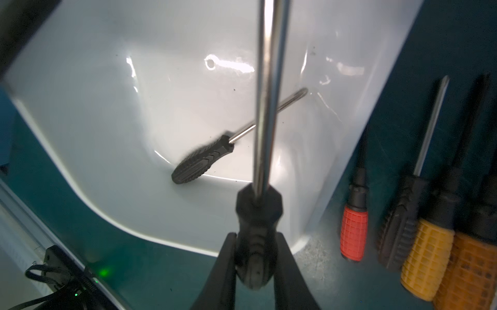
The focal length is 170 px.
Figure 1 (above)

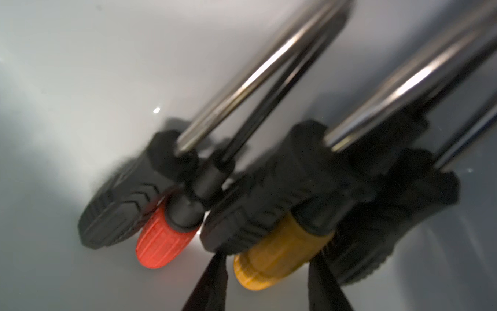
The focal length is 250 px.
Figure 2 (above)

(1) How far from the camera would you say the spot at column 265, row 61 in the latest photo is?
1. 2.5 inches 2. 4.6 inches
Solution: 1. 2.5 inches
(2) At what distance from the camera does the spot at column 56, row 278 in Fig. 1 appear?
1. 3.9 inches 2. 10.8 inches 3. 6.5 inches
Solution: 2. 10.8 inches
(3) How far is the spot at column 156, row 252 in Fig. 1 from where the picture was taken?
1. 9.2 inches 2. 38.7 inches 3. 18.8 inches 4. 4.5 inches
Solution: 1. 9.2 inches
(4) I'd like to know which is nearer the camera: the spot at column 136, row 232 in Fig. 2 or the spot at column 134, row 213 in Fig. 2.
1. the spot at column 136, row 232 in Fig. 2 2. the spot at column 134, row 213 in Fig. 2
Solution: 2. the spot at column 134, row 213 in Fig. 2
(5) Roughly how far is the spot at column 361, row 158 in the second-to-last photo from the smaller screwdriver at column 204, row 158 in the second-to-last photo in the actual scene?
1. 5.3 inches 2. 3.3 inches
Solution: 1. 5.3 inches
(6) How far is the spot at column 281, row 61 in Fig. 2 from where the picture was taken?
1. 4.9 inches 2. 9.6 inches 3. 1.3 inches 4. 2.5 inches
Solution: 4. 2.5 inches
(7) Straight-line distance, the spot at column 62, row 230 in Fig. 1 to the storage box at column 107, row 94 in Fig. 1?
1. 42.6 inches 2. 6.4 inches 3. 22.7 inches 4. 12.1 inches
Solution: 4. 12.1 inches
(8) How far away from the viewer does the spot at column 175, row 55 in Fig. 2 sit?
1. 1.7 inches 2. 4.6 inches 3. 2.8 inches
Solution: 3. 2.8 inches
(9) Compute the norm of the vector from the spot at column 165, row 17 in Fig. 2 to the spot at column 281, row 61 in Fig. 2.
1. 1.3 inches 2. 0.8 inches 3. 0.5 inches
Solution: 1. 1.3 inches
